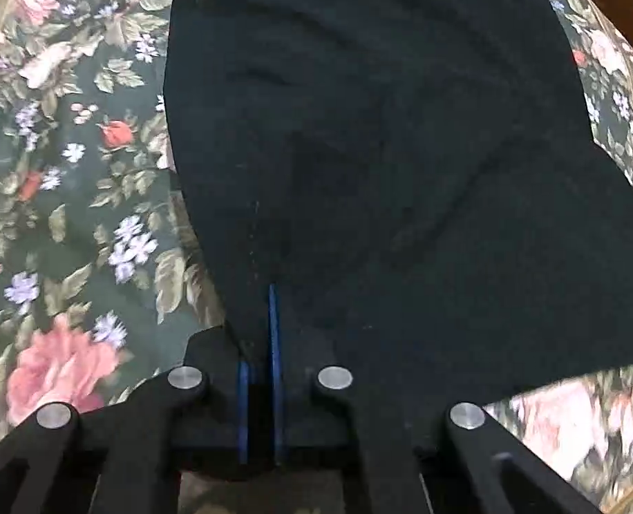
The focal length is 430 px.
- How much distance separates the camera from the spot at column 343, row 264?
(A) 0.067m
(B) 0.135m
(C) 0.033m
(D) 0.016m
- (B)
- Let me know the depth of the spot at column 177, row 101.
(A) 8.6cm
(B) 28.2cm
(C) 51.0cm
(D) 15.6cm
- (D)
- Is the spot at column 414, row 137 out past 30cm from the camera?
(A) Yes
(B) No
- (B)
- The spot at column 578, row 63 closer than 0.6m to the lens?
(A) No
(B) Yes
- (B)
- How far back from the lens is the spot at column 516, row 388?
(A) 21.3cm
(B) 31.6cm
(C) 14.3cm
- (C)
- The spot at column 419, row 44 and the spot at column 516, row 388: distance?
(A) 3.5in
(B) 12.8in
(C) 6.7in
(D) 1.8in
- (C)
